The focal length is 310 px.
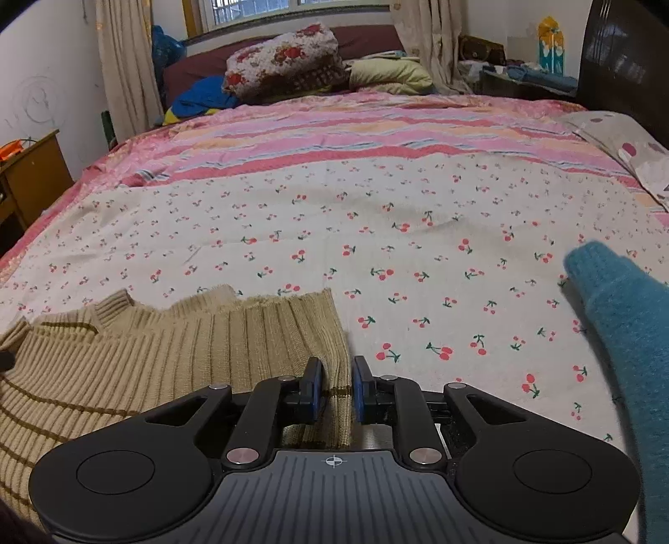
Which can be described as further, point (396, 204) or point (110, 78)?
point (110, 78)

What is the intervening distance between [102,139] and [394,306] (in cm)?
251.6

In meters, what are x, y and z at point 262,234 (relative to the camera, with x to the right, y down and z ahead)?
(-0.076, -0.058, 0.319)

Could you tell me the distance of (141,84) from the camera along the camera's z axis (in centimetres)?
145.7

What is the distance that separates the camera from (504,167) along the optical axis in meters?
0.40

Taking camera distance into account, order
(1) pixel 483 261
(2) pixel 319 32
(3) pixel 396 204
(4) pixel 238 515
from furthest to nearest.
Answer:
(2) pixel 319 32 → (3) pixel 396 204 → (1) pixel 483 261 → (4) pixel 238 515

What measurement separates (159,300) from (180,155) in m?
0.48

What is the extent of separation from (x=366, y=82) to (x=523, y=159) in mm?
1094

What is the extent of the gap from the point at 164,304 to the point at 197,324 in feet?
0.34

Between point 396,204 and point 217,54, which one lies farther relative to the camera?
point 217,54

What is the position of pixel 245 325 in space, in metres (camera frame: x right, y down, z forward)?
(-0.052, 0.021, 0.176)

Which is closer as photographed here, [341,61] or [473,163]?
[473,163]

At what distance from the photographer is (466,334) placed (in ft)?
0.68

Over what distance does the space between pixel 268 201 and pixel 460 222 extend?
0.744ft

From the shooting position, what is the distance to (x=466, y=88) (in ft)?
4.71

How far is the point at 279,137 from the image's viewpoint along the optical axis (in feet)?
1.83

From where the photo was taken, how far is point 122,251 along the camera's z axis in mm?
330

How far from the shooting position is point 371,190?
0.36 m

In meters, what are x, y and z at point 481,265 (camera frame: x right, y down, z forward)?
(0.129, -0.021, 0.256)

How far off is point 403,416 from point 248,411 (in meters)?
0.04

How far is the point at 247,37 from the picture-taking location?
149.4 cm

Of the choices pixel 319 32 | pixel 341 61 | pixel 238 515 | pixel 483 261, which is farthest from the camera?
pixel 341 61

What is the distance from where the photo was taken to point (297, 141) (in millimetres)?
529
